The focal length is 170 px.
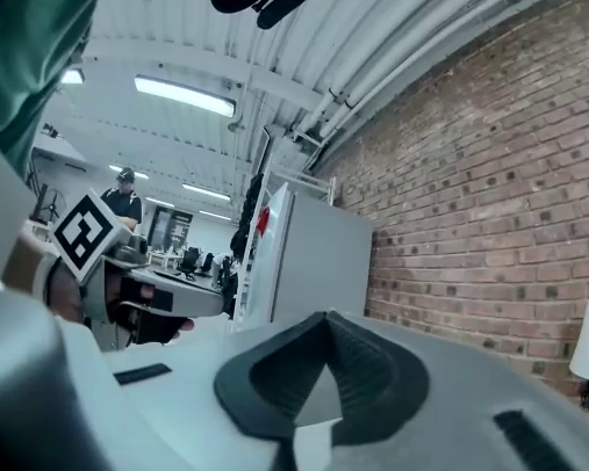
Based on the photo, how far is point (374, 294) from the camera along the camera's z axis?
88.7 cm

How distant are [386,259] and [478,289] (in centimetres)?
48.8

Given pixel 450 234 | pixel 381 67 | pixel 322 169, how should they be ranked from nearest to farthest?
1. pixel 450 234
2. pixel 381 67
3. pixel 322 169

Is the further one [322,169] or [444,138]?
[322,169]

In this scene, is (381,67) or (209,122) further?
(209,122)

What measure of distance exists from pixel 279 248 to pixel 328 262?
242 mm

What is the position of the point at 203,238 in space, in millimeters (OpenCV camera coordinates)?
(-2623, 97, 4928)

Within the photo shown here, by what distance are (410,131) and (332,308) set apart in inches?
43.97

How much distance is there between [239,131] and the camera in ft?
5.974

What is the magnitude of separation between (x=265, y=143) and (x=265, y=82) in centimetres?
82.1

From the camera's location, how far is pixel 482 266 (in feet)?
1.309

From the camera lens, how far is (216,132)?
248.6cm

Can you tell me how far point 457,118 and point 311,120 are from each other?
4.036 ft

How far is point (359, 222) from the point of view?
2.940 ft

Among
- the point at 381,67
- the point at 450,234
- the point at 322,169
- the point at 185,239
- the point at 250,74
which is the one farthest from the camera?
the point at 185,239

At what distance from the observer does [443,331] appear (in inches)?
19.06

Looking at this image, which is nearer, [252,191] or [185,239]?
[252,191]

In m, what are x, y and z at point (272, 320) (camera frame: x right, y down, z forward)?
(-0.096, 0.346, 0.684)

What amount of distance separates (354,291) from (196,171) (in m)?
4.432

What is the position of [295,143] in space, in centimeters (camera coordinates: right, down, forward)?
(-1.2, -109.3, 193.3)

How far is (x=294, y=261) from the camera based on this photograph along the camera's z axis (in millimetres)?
745

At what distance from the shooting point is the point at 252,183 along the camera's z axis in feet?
4.428

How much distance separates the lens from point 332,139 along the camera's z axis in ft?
6.265
